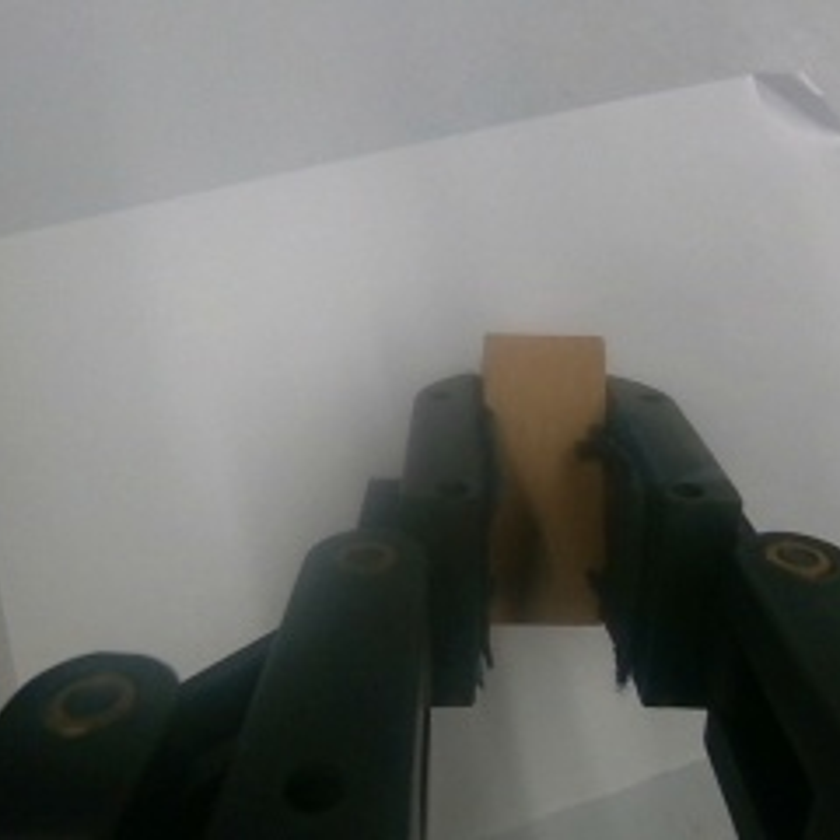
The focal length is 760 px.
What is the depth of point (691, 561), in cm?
7.4
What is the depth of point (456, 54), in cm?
12.4
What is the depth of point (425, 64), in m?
0.12
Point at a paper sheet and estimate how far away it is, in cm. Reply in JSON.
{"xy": [204, 337], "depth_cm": 11.5}
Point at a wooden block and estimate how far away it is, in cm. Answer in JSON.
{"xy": [540, 369], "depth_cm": 9.3}
